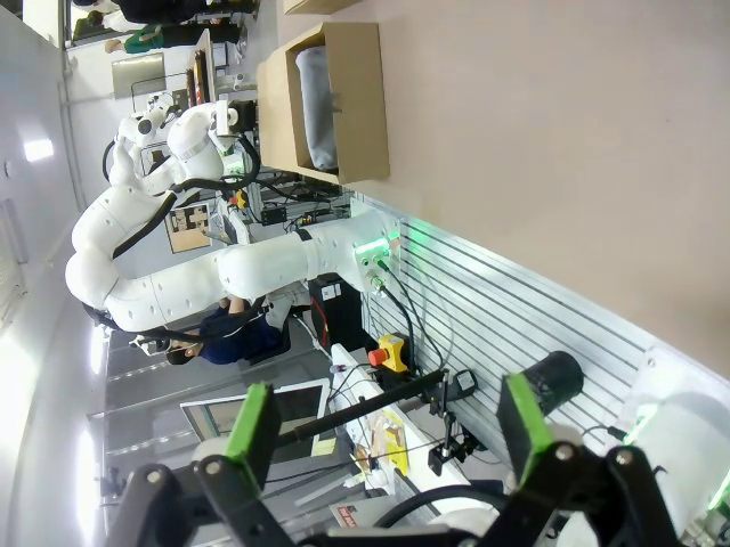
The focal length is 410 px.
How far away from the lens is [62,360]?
9.455 ft

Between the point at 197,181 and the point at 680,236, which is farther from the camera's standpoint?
the point at 197,181

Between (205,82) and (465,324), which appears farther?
(205,82)

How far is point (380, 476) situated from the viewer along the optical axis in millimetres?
1095

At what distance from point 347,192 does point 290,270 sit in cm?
198.8

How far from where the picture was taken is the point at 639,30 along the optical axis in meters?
0.223

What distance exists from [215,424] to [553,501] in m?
1.016

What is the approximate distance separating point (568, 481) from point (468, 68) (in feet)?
1.429

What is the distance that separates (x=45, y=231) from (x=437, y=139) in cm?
409.2

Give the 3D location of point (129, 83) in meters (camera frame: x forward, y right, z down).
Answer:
(4.438, -3.167, -2.652)

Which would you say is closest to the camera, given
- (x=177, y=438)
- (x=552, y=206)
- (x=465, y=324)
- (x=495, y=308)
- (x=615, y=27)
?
(x=615, y=27)

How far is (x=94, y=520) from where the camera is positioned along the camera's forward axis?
2085 millimetres

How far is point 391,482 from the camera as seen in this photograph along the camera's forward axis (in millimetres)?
1023

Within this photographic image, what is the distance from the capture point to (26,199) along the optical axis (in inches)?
105.80

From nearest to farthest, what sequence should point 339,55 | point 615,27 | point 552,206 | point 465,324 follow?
1. point 615,27
2. point 552,206
3. point 339,55
4. point 465,324

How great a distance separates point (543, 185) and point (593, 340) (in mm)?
268

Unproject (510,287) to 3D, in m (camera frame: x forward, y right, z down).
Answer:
(0.652, 0.240, 0.011)

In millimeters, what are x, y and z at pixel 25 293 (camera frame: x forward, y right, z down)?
(2438, -2662, 97)

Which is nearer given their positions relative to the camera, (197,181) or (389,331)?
(197,181)

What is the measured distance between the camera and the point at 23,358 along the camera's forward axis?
216.5cm

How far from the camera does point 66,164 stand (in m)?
3.998

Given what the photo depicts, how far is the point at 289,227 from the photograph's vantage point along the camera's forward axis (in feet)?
8.921

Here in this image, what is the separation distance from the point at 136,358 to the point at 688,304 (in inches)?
183.22
